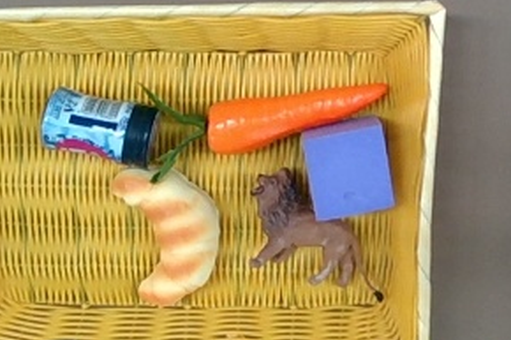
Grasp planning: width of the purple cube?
5.9 centimeters
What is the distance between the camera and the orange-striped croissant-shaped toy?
52.6 centimeters
